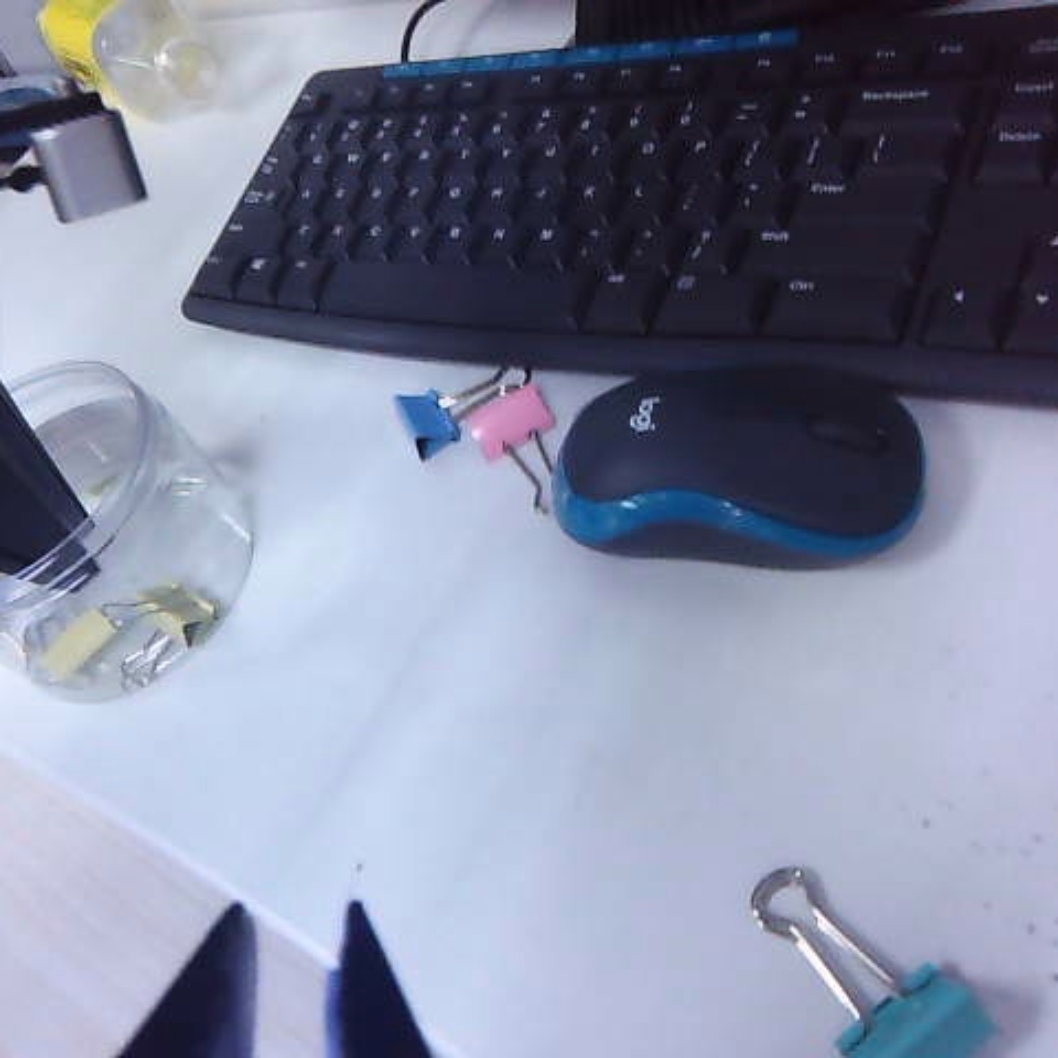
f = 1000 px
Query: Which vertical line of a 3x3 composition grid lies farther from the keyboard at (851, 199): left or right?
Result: left
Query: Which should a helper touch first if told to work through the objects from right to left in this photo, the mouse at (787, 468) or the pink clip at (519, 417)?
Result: the mouse
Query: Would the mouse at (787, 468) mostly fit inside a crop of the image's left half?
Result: no
